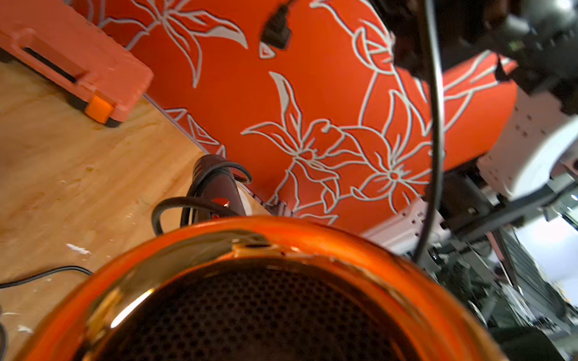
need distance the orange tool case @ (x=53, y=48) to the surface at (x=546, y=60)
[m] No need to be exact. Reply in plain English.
The vector from the orange tool case @ (x=53, y=48) to the surface at (x=546, y=60) has a length of 0.63 m.
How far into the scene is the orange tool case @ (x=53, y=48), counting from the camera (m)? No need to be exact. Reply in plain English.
The range from the camera to the orange tool case @ (x=53, y=48) is 0.45 m.
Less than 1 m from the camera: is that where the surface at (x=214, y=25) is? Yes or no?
Yes
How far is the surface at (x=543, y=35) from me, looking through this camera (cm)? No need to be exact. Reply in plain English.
Relative to the camera, the surface at (x=543, y=35) sits at a depth of 20 cm.
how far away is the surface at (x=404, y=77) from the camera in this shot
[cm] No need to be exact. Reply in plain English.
Looking through the camera, the surface at (x=404, y=77) is about 66 cm away.
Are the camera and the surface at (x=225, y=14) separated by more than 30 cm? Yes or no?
Yes
